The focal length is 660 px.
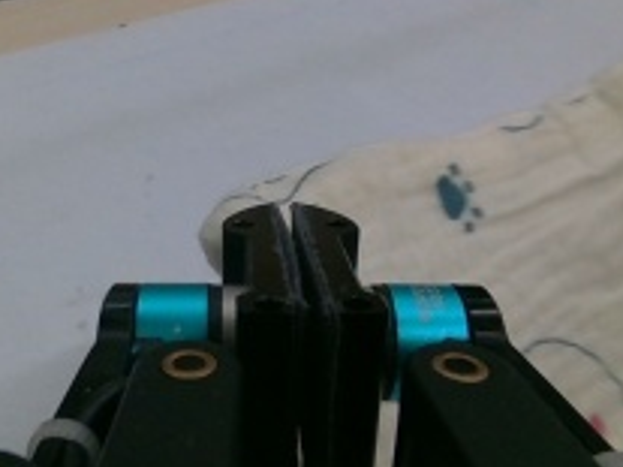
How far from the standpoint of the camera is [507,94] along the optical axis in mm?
294

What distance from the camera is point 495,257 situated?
0.577ft

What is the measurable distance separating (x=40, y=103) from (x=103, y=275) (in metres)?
0.087

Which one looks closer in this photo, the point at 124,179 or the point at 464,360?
the point at 464,360

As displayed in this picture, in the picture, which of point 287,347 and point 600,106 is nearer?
point 287,347

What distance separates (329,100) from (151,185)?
87mm

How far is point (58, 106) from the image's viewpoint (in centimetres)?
23.7

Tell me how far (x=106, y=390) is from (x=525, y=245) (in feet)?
0.438

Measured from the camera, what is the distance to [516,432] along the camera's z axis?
6.4 centimetres

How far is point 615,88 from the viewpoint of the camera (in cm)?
20.8

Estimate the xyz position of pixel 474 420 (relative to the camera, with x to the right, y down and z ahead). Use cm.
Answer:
(1.5, 1.8, 6.6)

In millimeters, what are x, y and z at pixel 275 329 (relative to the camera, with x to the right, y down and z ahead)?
(-5, 12, 80)

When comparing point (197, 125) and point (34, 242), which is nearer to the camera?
point (34, 242)

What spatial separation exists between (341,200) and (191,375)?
0.101 m

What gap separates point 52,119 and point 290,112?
0.299ft

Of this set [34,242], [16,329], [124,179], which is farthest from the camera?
[124,179]

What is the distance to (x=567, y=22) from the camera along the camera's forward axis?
348mm

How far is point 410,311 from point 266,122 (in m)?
0.179

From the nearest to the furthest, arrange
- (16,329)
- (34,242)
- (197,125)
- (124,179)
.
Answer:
(16,329), (34,242), (124,179), (197,125)

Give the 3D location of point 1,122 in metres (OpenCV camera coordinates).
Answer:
(-0.114, -0.041, 0.226)

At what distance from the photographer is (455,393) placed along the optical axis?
0.070 m

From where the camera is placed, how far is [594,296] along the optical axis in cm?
18.7

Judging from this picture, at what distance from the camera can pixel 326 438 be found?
81 millimetres
